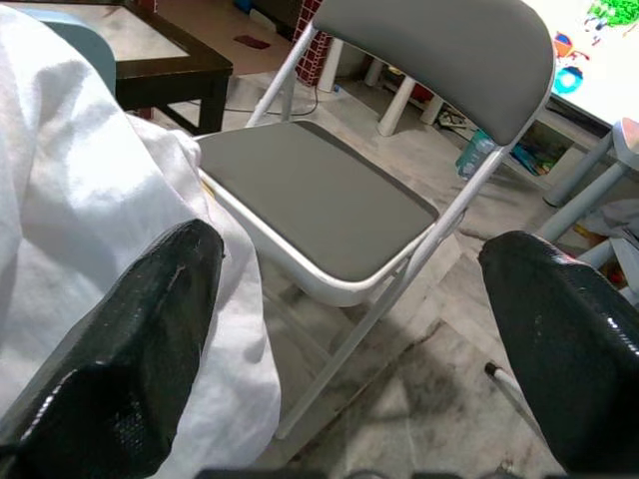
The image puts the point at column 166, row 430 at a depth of 6.9 cm.
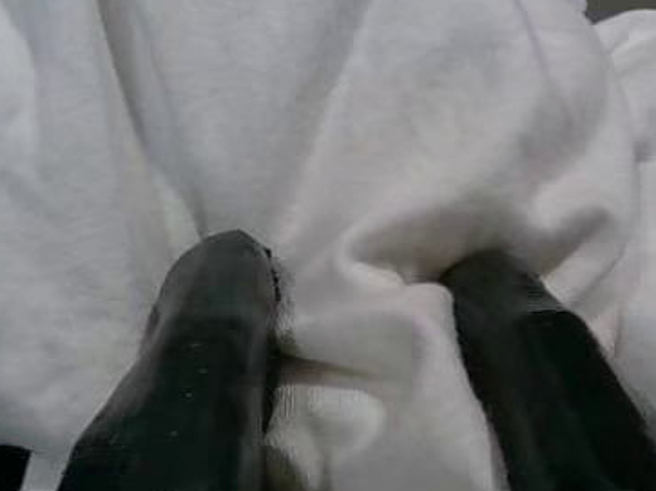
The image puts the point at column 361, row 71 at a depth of 10.6 cm.
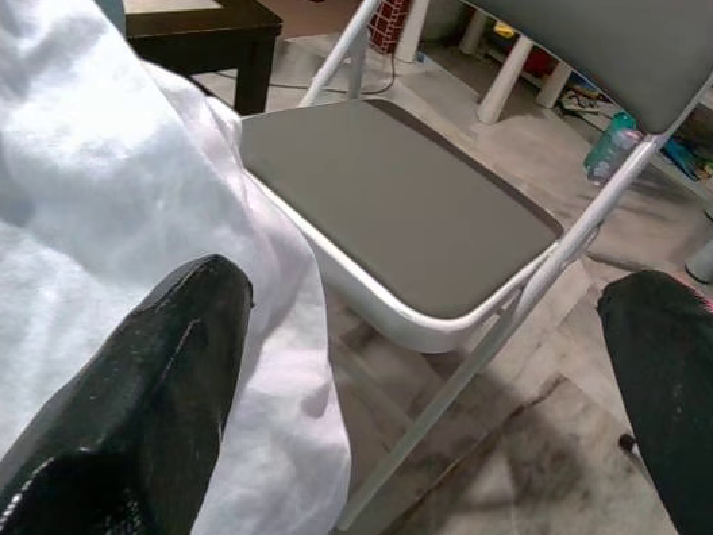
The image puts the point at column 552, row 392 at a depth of 106.9 cm.
